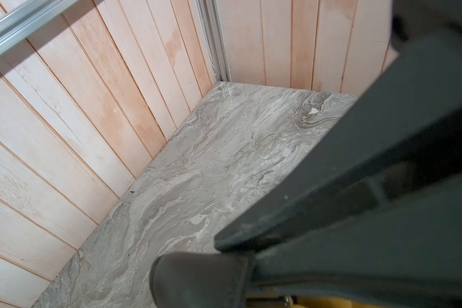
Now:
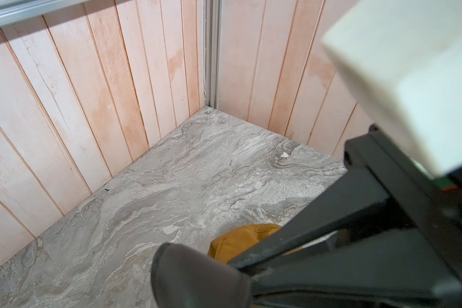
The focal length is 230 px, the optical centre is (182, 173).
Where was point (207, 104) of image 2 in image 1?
[219, 79]
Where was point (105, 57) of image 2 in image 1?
[99, 62]
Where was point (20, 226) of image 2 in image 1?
[60, 242]
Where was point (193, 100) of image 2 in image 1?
[202, 79]
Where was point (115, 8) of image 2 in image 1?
[96, 9]
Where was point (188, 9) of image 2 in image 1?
out of view
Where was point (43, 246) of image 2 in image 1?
[84, 256]
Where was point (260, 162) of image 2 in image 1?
[286, 126]
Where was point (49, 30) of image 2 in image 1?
[38, 53]
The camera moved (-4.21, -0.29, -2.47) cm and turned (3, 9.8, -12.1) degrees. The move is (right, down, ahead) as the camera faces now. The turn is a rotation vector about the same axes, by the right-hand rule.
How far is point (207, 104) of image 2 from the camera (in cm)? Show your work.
Same point in image 1: (219, 79)
Lens distortion: small, but non-square pixels can throw off triangulation
Estimated depth ≈ 76.6 cm
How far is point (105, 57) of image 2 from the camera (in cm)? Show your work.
Same point in image 1: (99, 62)
Lens distortion: small, but non-square pixels can throw off triangulation
Estimated depth ≈ 45.3 cm
